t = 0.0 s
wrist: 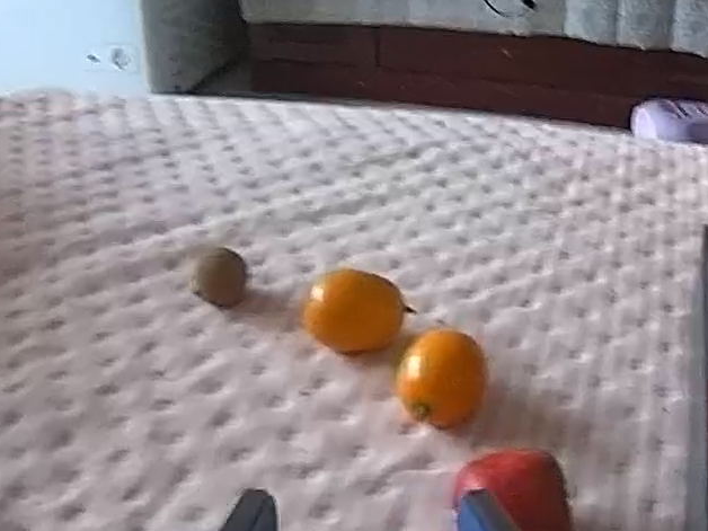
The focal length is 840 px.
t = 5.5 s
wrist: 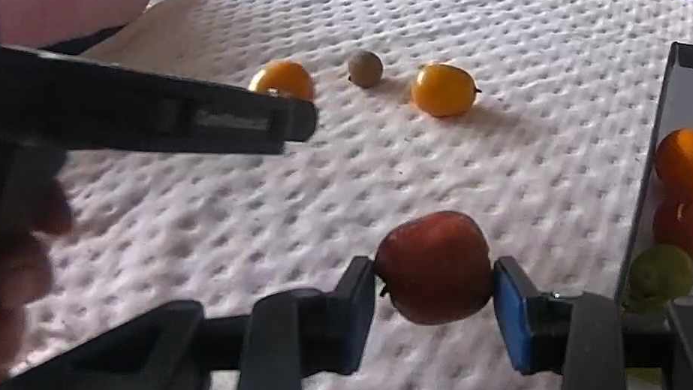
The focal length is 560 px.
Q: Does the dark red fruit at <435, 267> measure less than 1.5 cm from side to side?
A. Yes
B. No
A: B. No
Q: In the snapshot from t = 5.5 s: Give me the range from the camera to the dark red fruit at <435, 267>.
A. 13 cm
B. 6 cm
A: A. 13 cm
